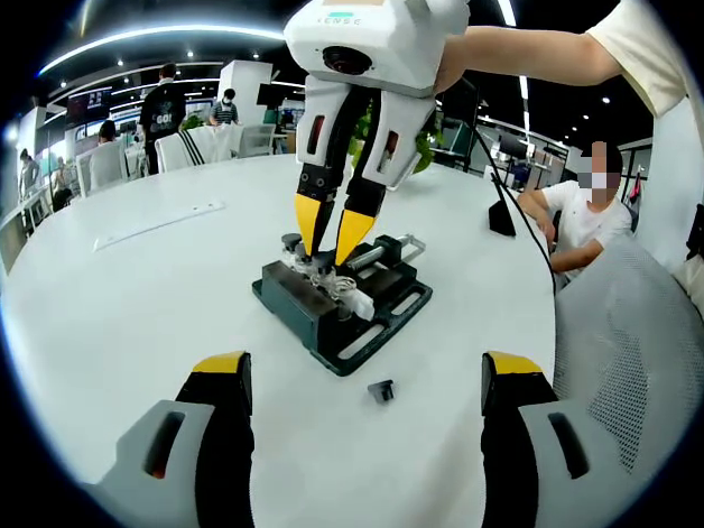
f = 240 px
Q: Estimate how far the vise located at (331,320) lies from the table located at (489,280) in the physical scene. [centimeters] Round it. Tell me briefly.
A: They're about 26 cm apart.
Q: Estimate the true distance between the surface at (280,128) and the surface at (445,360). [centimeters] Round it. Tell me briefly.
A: About 401 cm.
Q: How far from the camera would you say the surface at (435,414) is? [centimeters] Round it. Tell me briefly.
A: I'd say 14 cm.
